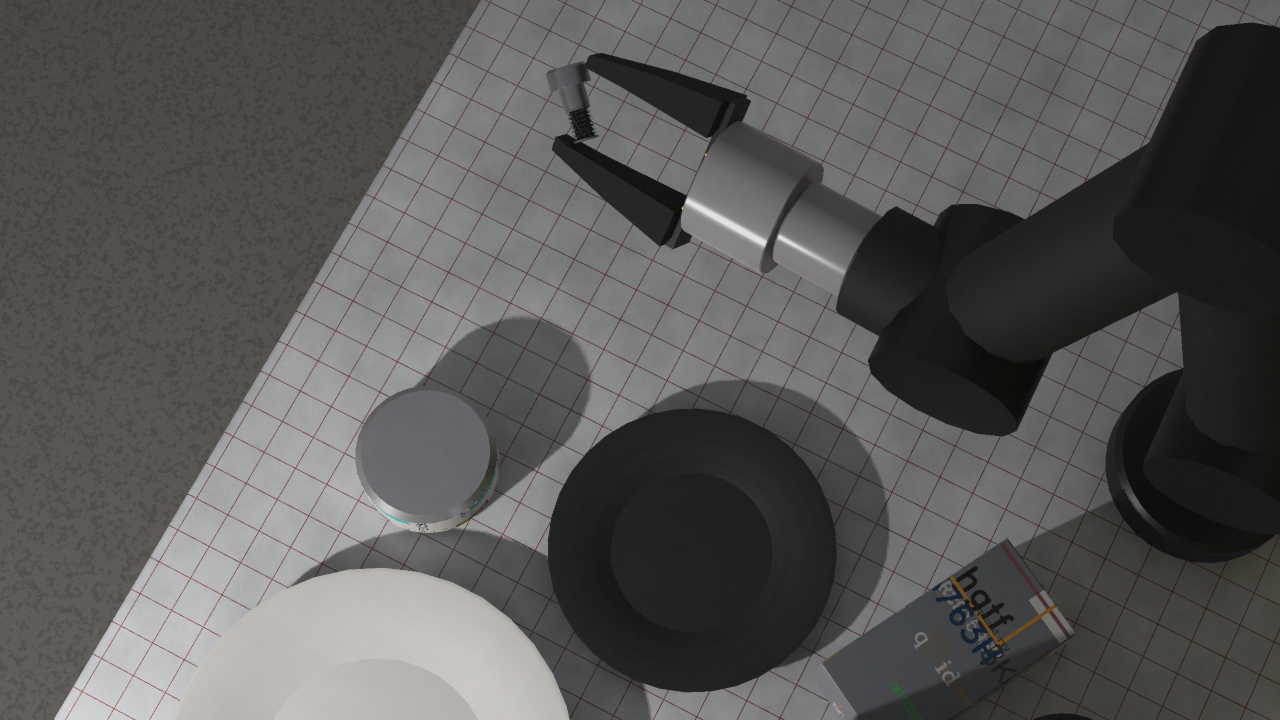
> Guess how far pixel (939, 552) is from the lens. Answer in m. Number only.
1.31
> I'm wondering how far the bolt at pixel (574, 97) is from the plate at pixel (692, 550). Answer in m. Number only.
0.28
> What's the depth to the bolt at pixel (574, 97) in m? Number only.
1.25
